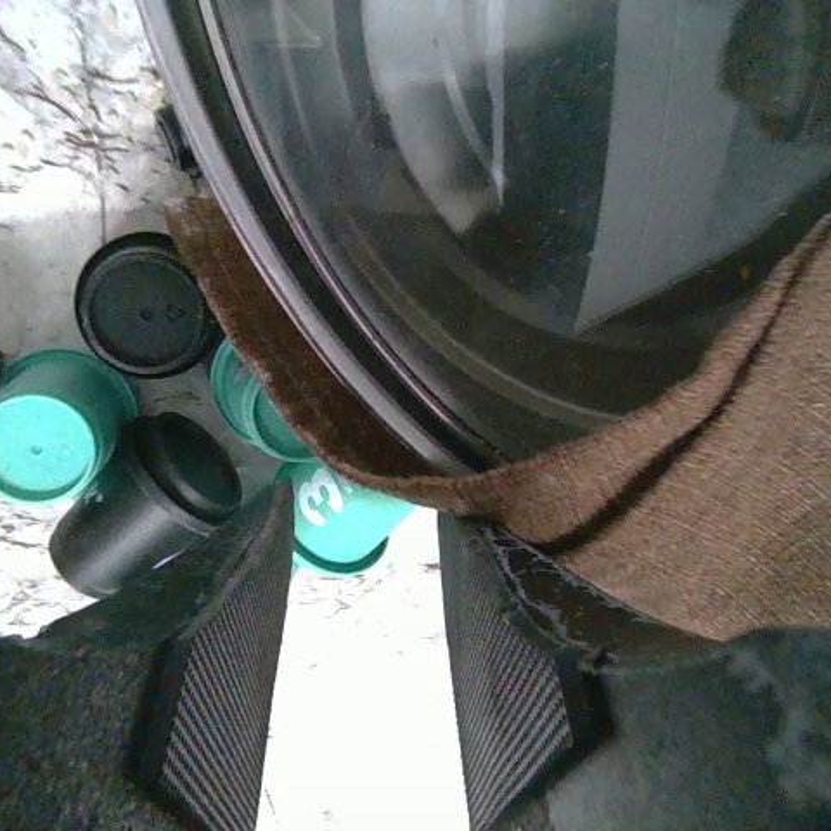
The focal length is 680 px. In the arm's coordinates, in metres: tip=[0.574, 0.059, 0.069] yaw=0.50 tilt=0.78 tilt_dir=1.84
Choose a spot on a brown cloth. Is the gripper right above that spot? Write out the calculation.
Brown cloth: pixel (750, 501)
Going straight down, the gripper lands at: (341, 490)
Error right in the picture: about 0.055 m
Error up in the picture: about 0.010 m
Picture right, in the arm's axes = (cos(yaw), sin(yaw)) = (cos(0.50), sin(0.50)) = (0.878, 0.479)
Picture up, in the arm's axes = (-sin(yaw), cos(yaw)) = (-0.479, 0.878)
Move = error right * picture right + error up * picture up = 0.055 * (0.878, 0.479) + 0.010 * (-0.479, 0.878) = (0.043, 0.035) m
New position = tip + move = (0.574, 0.059) + (0.043, 0.035) = (0.617, 0.094) m
Distance to move = sqrt(0.043^2 + 0.035^2) = 0.055 m
Lined up (within 0.02 m)? 0.055 >= 0.02, so no
